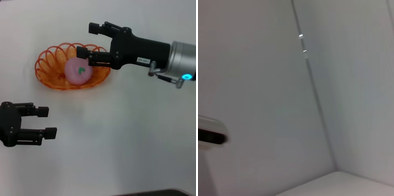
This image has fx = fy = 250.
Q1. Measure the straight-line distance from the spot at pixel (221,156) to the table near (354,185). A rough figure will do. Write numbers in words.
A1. Forty-two centimetres

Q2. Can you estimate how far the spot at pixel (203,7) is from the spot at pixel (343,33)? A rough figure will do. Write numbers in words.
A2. Forty-five centimetres

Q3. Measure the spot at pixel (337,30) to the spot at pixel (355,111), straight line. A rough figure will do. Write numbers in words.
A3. Twenty-four centimetres

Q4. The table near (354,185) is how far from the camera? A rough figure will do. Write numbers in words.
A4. Seventy-four centimetres

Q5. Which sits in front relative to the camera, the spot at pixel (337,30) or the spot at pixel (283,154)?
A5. The spot at pixel (337,30)

